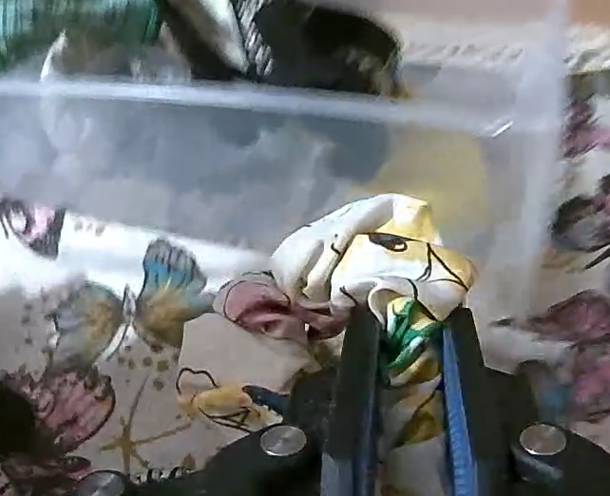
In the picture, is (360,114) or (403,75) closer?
(360,114)

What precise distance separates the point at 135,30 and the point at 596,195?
0.672 feet

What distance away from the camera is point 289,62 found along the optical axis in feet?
0.53

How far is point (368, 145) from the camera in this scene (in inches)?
6.02

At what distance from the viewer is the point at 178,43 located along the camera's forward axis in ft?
0.76

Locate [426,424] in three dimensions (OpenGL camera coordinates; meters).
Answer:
(0.022, -0.033, -0.105)

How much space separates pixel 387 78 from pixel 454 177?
5.2cm

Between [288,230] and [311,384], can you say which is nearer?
[311,384]

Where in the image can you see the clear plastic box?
[268, 145]

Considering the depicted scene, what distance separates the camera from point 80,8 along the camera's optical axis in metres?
0.22

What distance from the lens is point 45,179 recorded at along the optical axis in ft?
0.75

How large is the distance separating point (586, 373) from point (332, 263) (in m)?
0.09

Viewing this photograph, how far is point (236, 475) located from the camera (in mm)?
77

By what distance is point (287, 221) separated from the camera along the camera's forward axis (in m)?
0.19

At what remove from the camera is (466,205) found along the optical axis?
15.4cm

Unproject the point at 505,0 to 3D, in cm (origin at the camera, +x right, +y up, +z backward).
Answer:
(9.8, 12.5, -26.5)

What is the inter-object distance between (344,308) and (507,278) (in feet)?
0.22

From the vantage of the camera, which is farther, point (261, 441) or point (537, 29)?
point (537, 29)
